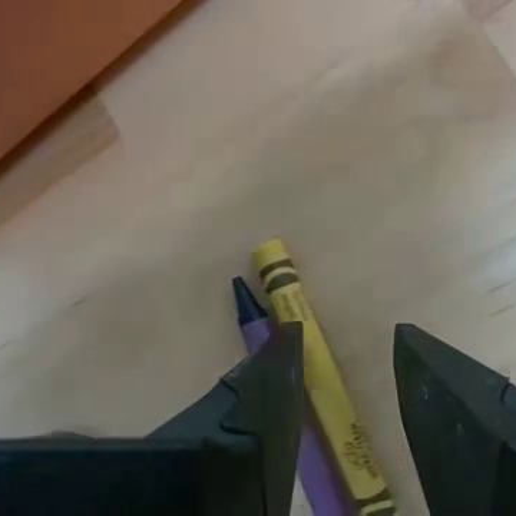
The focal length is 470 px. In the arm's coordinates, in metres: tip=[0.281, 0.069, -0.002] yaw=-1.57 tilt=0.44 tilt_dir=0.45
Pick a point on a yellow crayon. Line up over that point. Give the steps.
Yellow crayon: pixel (323, 379)
Spot straight below the gripper: (355, 338)
Gap right in the picture ≈ -0.007 m
Gap up in the picture ≈ -0.009 m
Picture right, in the arm's axes = (cos(yaw), sin(yaw)) = (cos(-1.57), sin(-1.57)) = (0.001, -1.000)
Picture up, in the arm's axes = (-sin(yaw), cos(yaw)) = (1.000, 0.001)
Move = gap right × picture right + gap up × picture up = -0.007 × (0.001, -1.000) + (-0.009) × (1.000, 0.001) = (-0.009, 0.007) m
Target = tip + move = (0.281, 0.069) + (-0.009, 0.007) = (0.272, 0.076) m
Distance to move = √((-0.009)² + 0.007²) = 0.011 m
Already lined up (within 0.02 m)? 0.011 < 0.02, so yes
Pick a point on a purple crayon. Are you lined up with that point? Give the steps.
Purple crayon: pixel (251, 318)
Spot straight below the gripper: (355, 338)
Gap right in the picture ≈ -0.025 m
Gap up in the picture ≈ 0.005 m
Picture right, in the arm's axes = (cos(yaw), sin(yaw)) = (cos(-1.57), sin(-1.57)) = (0.001, -1.000)
Picture up, in the arm's axes = (-sin(yaw), cos(yaw)) = (1.000, 0.001)
Move = gap right × picture right + gap up × picture up = -0.025 × (0.001, -1.000) + 0.005 × (1.000, 0.001) = (0.005, 0.025) m
Target = tip + move = (0.281, 0.069) + (0.005, 0.025) = (0.286, 0.094) m
Distance to move = √(0.005² + 0.025²) = 0.025 m
Lined up (within 0.02 m)? 0.025 ≥ 0.02, so no
